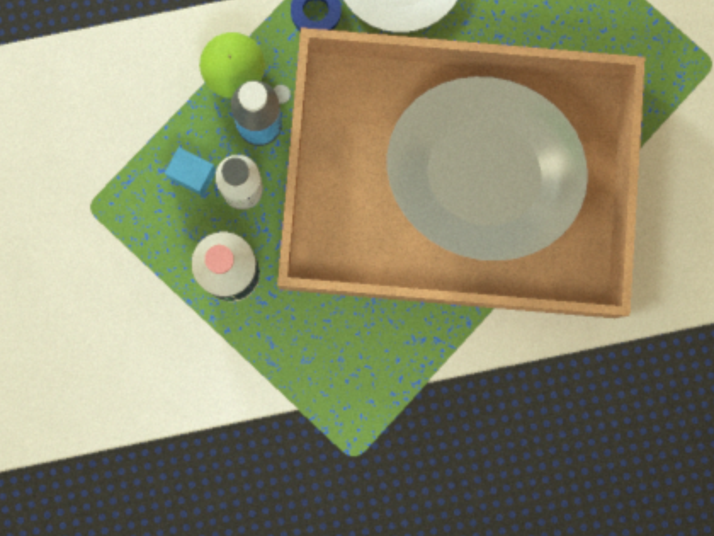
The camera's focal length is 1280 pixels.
Hey, which is nearer the camera, pixel <612, 123> or the bottle at <226, 266>?
Answer:
The bottle at <226, 266>
How far back from the lens is pixel <322, 278>? In centimetres, please. Roughly is fine. Don't use digits.
Answer:
One hundred fifty-two centimetres
If you measured straight from the bottle at <226, 266> to pixel <301, 237> with a ruler, what would you get? In centimetres, please. Roughly is fine. Don't use digits.
Answer:
Twenty-one centimetres
Which is closer to where the photo was taken from, pixel <543, 368> or pixel <301, 237>?
Answer:
Pixel <301, 237>
How far off is pixel <366, 239> from whoever took this picture? In centimetres, please. Roughly is fine. Don't use digits.
Answer:
One hundred fifty-three centimetres
What depth does the camera see pixel <345, 91> at? In centimetres, please. Roughly is fine. Don't use digits.
Answer:
One hundred fifty-four centimetres
In this photo, does pixel <711, 395> lie less than 300 centimetres from the point the shot was taken from? Answer yes or no.
Answer:
Yes
